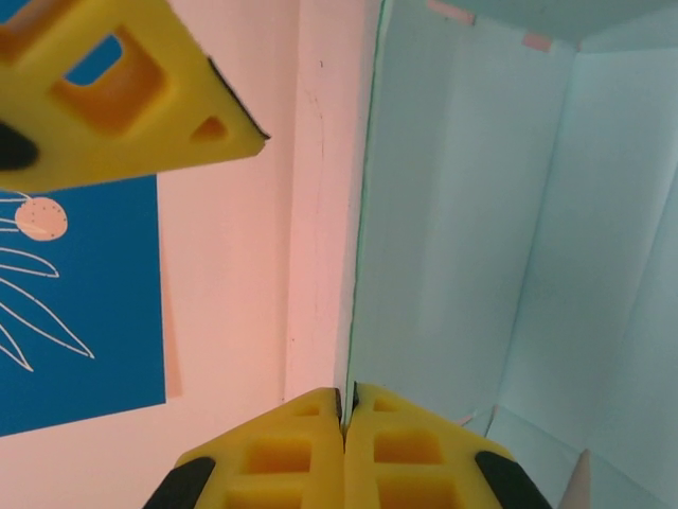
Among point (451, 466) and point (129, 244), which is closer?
point (451, 466)

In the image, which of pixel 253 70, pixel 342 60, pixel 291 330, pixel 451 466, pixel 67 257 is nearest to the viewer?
pixel 451 466

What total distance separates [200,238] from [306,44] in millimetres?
204

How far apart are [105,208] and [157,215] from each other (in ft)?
0.14

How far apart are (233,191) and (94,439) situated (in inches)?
10.76

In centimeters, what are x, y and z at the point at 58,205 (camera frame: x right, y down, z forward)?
(-23.3, -4.0, 34.3)

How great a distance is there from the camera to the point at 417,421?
0.240 feet

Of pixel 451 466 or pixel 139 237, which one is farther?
pixel 139 237

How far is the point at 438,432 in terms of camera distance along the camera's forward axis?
2.74 inches

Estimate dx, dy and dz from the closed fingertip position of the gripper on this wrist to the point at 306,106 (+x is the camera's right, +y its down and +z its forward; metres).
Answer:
(-0.031, -0.168, 0.283)

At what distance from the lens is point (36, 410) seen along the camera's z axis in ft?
1.21

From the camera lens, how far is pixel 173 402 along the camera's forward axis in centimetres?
42.5

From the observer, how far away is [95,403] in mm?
390

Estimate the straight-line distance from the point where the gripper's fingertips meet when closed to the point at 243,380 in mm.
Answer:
393

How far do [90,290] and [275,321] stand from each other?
182 mm

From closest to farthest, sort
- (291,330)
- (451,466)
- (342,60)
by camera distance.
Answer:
1. (451,466)
2. (342,60)
3. (291,330)

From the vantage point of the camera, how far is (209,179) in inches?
15.54

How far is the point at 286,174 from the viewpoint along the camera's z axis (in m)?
0.42

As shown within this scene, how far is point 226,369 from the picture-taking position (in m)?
0.45

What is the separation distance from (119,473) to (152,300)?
0.601 feet

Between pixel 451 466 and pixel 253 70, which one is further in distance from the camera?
pixel 253 70

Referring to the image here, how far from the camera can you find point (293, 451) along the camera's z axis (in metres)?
0.07

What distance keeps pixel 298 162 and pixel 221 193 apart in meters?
0.08

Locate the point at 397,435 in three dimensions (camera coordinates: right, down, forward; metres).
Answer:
(0.010, 0.031, 0.071)

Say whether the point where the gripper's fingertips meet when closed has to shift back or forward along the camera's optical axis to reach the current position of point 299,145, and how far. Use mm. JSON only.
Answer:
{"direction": "forward", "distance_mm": 302}

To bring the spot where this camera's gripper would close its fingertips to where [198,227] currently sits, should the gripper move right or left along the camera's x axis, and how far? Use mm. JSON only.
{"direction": "left", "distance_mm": 137}

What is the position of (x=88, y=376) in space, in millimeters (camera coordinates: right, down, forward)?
(-232, 114, 382)
